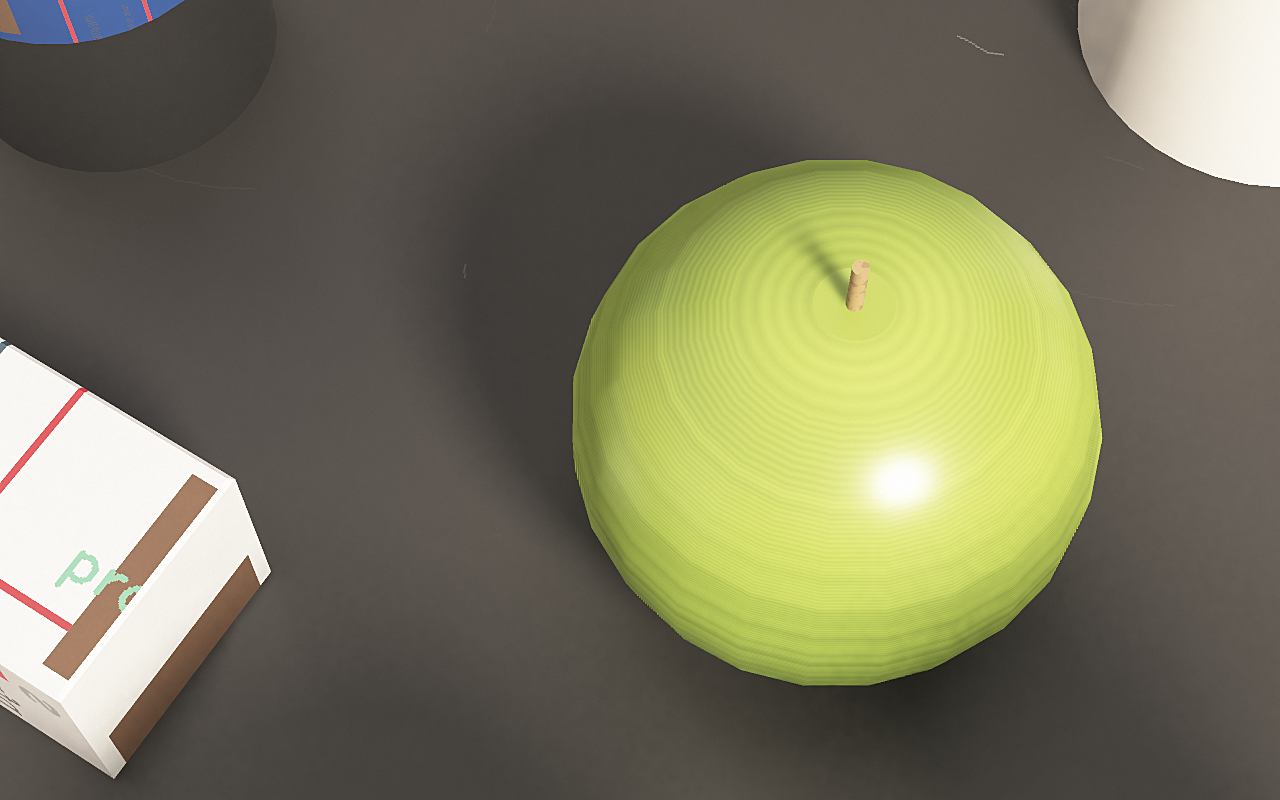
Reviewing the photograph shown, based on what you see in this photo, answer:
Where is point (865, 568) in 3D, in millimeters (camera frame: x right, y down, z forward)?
(31, 23, 310)

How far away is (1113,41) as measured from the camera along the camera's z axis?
0.404m

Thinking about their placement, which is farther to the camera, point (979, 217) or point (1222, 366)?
point (1222, 366)

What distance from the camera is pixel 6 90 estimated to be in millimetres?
390

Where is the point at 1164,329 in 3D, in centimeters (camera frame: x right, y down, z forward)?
(9.3, -1.3, 39.5)

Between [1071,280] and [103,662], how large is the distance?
18.2 centimetres

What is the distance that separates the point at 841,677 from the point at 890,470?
0.040 m

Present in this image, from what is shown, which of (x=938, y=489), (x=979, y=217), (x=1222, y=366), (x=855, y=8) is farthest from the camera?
(x=855, y=8)

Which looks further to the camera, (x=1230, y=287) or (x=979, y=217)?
(x=1230, y=287)

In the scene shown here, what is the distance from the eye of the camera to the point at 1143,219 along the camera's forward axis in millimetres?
405

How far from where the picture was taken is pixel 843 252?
316 millimetres

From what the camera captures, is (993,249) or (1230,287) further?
(1230,287)

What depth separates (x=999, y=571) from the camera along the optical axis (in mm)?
317

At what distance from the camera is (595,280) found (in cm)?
39.9

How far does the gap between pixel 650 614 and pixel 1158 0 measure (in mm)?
137

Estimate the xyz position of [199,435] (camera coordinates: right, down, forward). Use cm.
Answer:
(-7.6, 0.6, 38.5)

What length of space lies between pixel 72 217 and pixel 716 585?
6.14 inches

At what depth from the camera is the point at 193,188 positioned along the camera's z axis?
408mm

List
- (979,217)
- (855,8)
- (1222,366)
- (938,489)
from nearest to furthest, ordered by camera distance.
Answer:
(938,489), (979,217), (1222,366), (855,8)

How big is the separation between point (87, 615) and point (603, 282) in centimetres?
11.6

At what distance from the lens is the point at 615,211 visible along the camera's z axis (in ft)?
1.331

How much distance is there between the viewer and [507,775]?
0.358 metres

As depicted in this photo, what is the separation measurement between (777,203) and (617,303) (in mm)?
28
